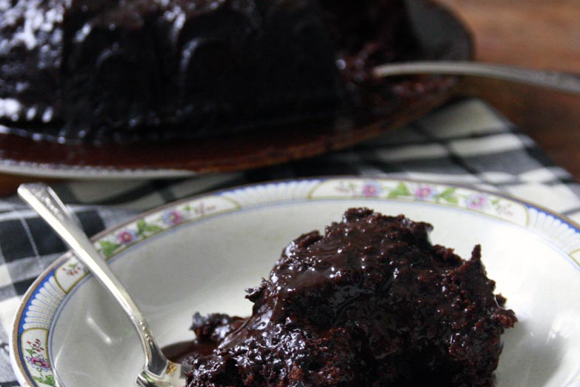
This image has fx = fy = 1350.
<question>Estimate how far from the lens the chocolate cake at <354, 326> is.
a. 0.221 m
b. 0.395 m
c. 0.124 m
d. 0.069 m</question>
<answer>b</answer>
